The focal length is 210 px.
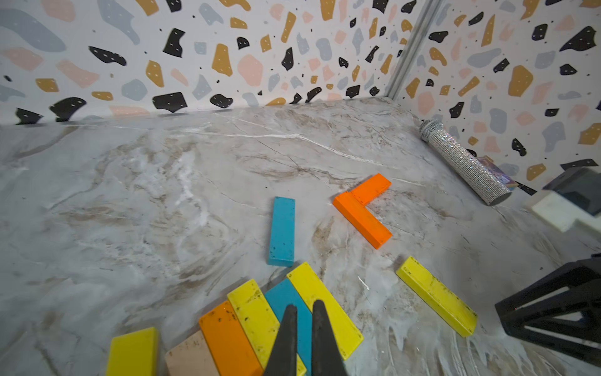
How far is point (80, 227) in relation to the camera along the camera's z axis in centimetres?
23.0

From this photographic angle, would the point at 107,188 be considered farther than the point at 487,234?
No

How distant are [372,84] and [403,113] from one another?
139 mm

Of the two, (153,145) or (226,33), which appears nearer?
(153,145)

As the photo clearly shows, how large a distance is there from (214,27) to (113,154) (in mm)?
263

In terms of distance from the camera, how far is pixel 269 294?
8.30 inches

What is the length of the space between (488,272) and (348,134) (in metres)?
0.331

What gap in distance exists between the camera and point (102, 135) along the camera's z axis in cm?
32.6

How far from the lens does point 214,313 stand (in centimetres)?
19.1

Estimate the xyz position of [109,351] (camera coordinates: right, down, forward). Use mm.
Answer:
(-153, 119, 171)

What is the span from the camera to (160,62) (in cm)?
36.9

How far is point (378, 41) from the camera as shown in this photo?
22.63 inches

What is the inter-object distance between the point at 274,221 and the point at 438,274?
227 millimetres

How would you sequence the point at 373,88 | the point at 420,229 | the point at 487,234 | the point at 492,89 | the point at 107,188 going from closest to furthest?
the point at 107,188 → the point at 420,229 → the point at 487,234 → the point at 492,89 → the point at 373,88

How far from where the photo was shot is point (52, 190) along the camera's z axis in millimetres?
251

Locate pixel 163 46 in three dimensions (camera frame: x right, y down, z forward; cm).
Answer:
(-22.6, -23.6, 35.7)

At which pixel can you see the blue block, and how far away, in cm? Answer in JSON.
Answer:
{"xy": [284, 294], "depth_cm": 21.3}

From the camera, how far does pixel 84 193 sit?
258mm
